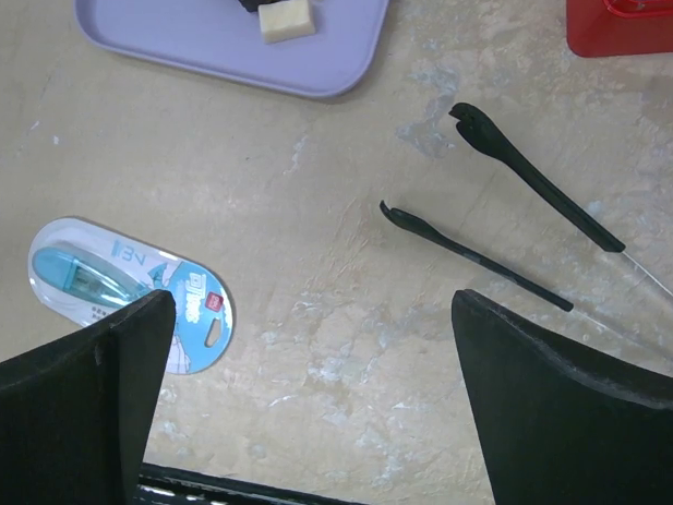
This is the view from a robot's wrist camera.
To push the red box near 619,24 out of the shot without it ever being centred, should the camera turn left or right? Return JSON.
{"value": "left"}

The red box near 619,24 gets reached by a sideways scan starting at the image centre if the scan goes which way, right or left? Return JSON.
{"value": "right"}

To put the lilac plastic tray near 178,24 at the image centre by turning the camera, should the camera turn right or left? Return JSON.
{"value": "left"}

